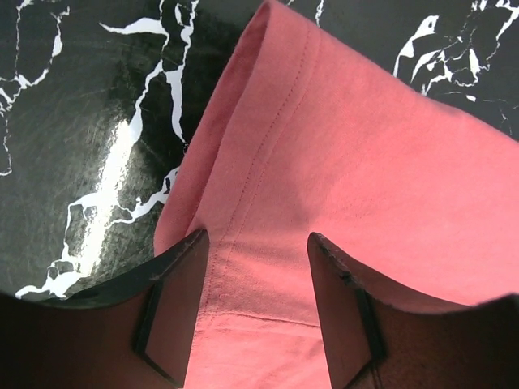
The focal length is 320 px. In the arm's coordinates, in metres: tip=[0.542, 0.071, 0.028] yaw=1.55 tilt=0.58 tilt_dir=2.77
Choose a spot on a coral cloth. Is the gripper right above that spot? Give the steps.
Coral cloth: pixel (312, 141)
Where the gripper would land: (255, 236)
Offset right in the picture ≈ 0.024 m
Offset up in the picture ≈ 0.045 m
Picture right, in the arm's axes = (cos(yaw), sin(yaw)) = (cos(1.55), sin(1.55)) = (0.021, 1.000)
Picture up, in the arm's axes = (-sin(yaw), cos(yaw)) = (-1.000, 0.021)
Move = offset right * picture right + offset up * picture up = 0.024 * (0.021, 1.000) + 0.045 * (-1.000, 0.021) = (-0.044, 0.025) m
Goal = tip + move = (0.542, 0.071) + (-0.044, 0.025) = (0.498, 0.096) m
Distance to move = sqrt((-0.044)^2 + 0.025^2) = 0.051 m
Lined up (within 0.02 m)? 0.051 >= 0.02, so no
